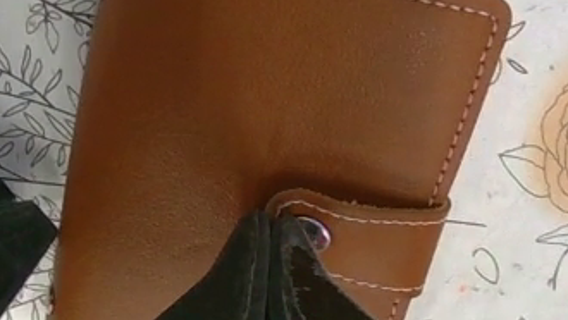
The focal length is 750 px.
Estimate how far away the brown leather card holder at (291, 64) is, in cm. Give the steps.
True size ≈ 7.7 cm
Edge pixels: (76, 124), (447, 195)
Size in the image = sqrt((447 - 76)^2 + (195 - 124)^2) = 378 px
Distance = focal length * true size / size in the image = 750 * 7.7 / 378 = 15.3 cm
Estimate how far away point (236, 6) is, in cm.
13.7
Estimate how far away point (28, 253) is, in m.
0.15
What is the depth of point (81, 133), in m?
0.15
